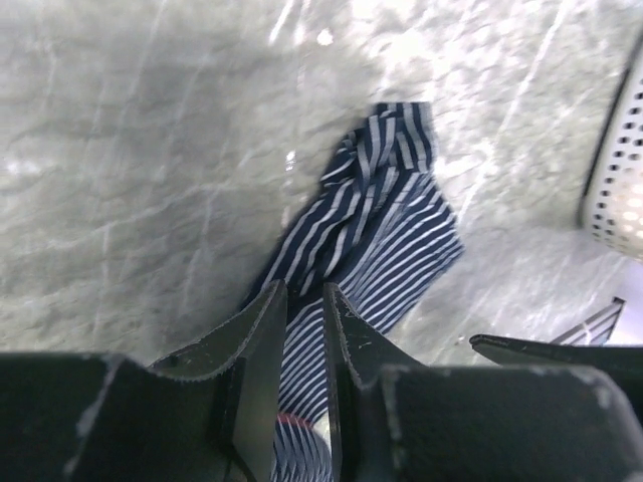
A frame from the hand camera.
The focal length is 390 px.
the spot at pixel (x=259, y=17) vs the spot at pixel (x=328, y=277) farther = The spot at pixel (x=328, y=277).
the spot at pixel (x=498, y=69) z distance from camera = 21.2 centimetres.
the spot at pixel (x=577, y=229) depth (from camera) = 37.5 centimetres.
